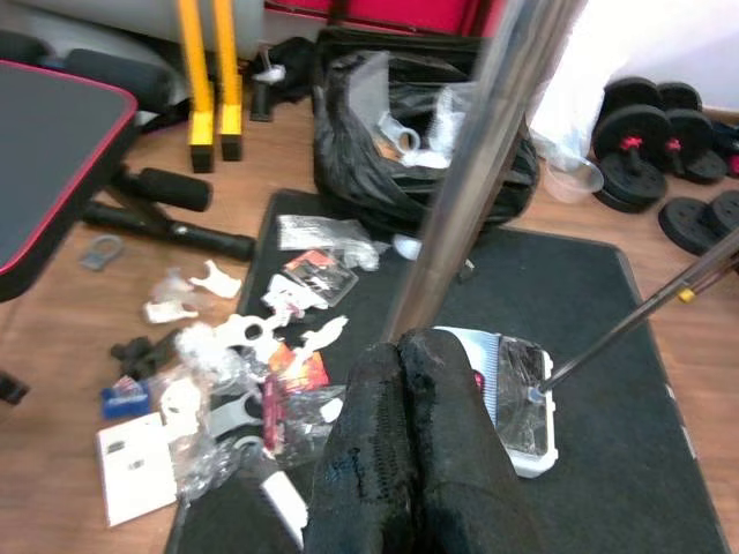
Prompt: Please tell me the depth of the black rubbish bag at <404, 128> as seen from the camera. Reply in plain English.
Response: About 107.4 cm from the camera.

Prompt: Can you tell how far the spot at <166, 394> is from the camera? Reply in plain English.
Response: I'd say 76.1 cm.

Prompt: Which of these is closer to the viewer: the spot at <701, 200> or the spot at <310, 237>? Reply in plain English.
Response: The spot at <310, 237> is nearer the lens.

Prompt: Kindly provide the distance between the black rubbish bag at <404, 128> and the spot at <34, 43>. Reply in plain English.
Response: roughly 70.2 cm

Prompt: How much is the distance from the spot at <618, 526> to the spot at <310, 237>? Reply in plain English.
Response: 77.6 cm or so.

